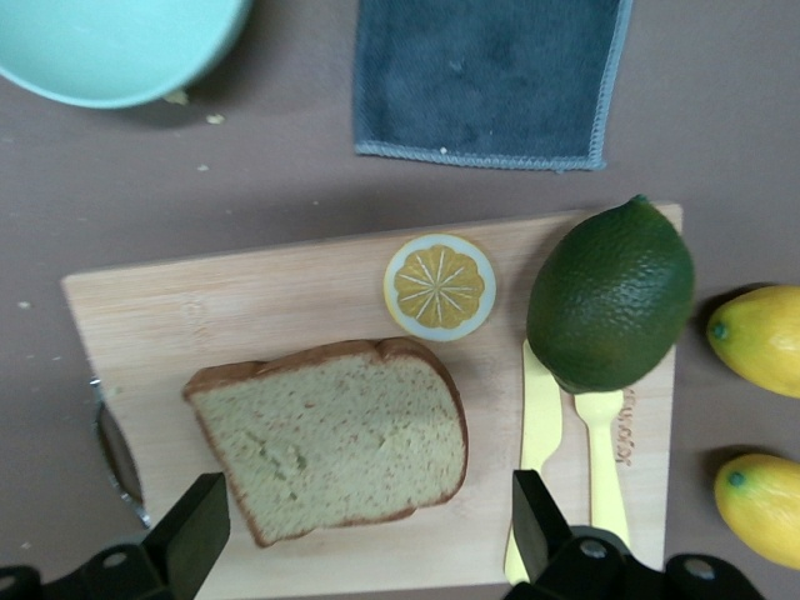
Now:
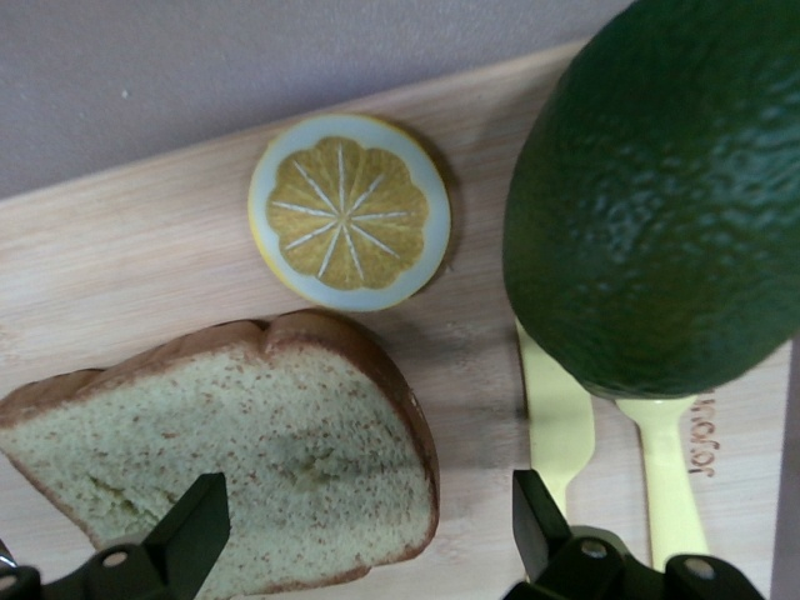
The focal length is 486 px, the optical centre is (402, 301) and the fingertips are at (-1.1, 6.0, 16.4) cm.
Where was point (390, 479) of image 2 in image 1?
[441, 445]
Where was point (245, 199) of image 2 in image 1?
[383, 270]
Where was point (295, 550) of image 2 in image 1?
[369, 493]
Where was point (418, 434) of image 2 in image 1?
[462, 416]
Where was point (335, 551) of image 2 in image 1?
[395, 495]
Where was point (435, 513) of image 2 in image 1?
[464, 470]
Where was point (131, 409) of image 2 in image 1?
[290, 386]
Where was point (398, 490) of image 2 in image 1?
[445, 452]
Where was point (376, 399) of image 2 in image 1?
[443, 392]
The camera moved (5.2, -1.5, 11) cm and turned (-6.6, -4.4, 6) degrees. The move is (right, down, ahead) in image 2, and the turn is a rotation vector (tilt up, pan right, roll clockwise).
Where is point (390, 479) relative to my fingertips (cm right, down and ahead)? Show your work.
Same point in image 1: (441, 445)
Lens distortion: small
With the camera's turn undone = (441, 445) rotated by (6.6, 4.4, -6) degrees = (489, 380)
Parallax in x = 489 - 390 = 99 px
Pixels from centre = 489 - 402 = 87 px
Depth = (focal length · move right - pixels from centre · move ahead) / parallax = (486 · 5.2 - 87 · 11) / 99 = (2527.2 - 957) / 99 = 1570.2 / 99 = 15.9 cm
Right of the camera = (x - centre x) · depth / focal length = (390 - 402) · 15.9 / 486 = -0.4 cm
Down from the camera = (y - centre y) · depth / focal length = (479 - 301) · 15.9 / 486 = 5.8 cm
Offset = (right, down, depth) - fingertips = (-0.4, 5.8, 15.9) - (-1.1, 6.0, 16.4) = (0.7, -0.2, -0.5) cm
Between the fingers? yes
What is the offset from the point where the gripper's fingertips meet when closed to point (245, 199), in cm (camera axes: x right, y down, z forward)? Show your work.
Same point in image 1: (383, 270)
Lens distortion: small
With the camera's turn undone = (383, 270) rotated by (6.6, 4.4, -6) degrees = (414, 213)
Parallax in x = 414 - 245 = 169 px
Pixels from centre = 414 - 402 = 12 px
Depth = (focal length · move right - pixels from centre · move ahead) / parallax = (486 · 5.2 - 12 · 11) / 169 = (2527.2 - 132) / 169 = 2395.2 / 169 = 14.2 cm
Right of the camera = (x - centre x) · depth / focal length = (245 - 402) · 14.2 / 486 = -4.6 cm
Down from the camera = (y - centre y) · depth / focal length = (199 - 301) · 14.2 / 486 = -3.0 cm
Offset = (right, down, depth) - fingertips = (-4.6, -3.0, 14.2) - (-1.1, 6.0, 16.4) = (-3.5, -9.0, -2.2) cm
Between the fingers? no
